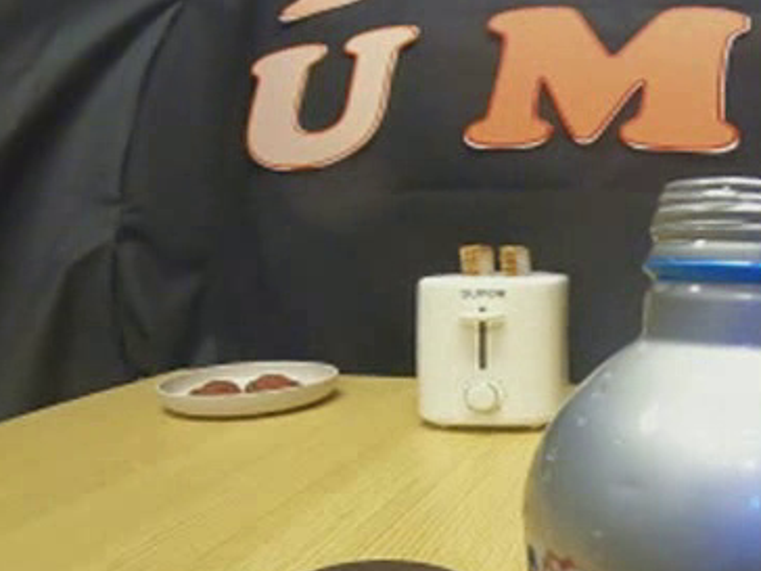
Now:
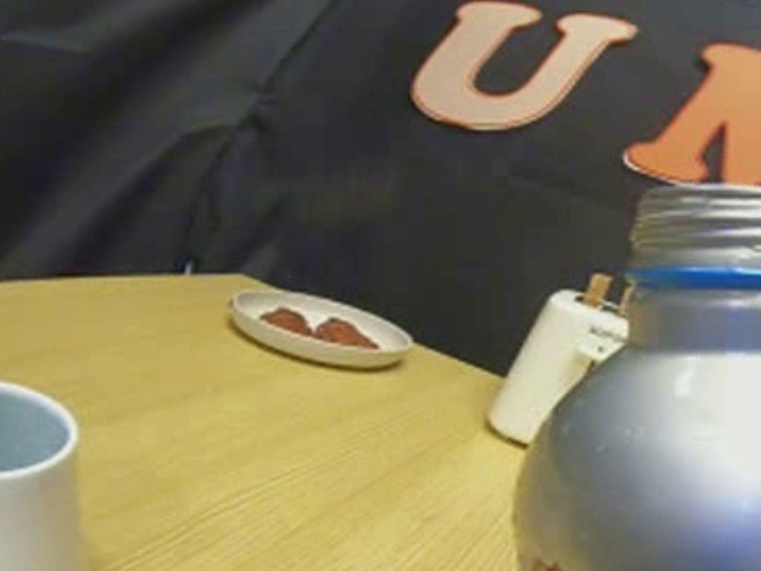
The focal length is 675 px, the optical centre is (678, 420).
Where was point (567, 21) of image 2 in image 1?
[353, 44]
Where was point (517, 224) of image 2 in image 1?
[406, 234]
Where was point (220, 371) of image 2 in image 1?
[156, 446]
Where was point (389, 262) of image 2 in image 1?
[311, 310]
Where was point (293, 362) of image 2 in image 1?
[228, 422]
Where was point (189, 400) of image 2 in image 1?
[116, 480]
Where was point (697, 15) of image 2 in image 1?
out of view
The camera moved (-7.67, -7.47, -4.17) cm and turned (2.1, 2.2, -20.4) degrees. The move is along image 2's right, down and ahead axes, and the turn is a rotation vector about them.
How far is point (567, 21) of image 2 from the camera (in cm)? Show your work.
Same point in image 1: (353, 44)
Lens distortion: too large to triangulate
Estimated depth ≈ 88.2 cm
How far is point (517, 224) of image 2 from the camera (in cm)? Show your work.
Same point in image 1: (406, 234)
Lens distortion: too large to triangulate
Estimated depth ≈ 93.8 cm
